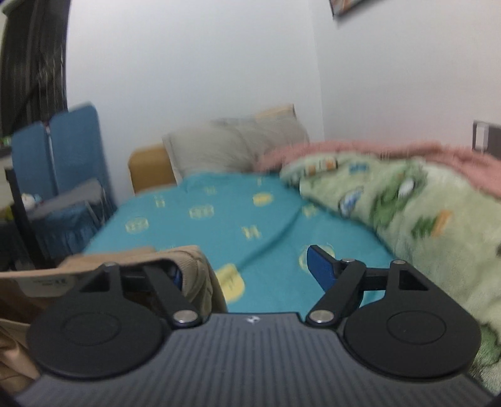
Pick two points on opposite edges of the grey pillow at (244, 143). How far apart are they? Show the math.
Real size ≈ 67.8 cm
Edge pixels: (169, 157), (306, 133)
Size in the image = √((306 - 169)² + (157 - 133)²) = 139 px
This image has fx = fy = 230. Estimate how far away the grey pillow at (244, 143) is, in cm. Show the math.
Depth = focal length · real size / size in the image = 230 · 67.8 / 139 = 112.2 cm
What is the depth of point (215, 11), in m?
0.97
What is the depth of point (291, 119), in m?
1.12
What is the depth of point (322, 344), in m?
0.05
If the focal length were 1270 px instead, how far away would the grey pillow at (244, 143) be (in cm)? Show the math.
Depth = focal length · real size / size in the image = 1270 · 67.8 / 139 = 619.5 cm
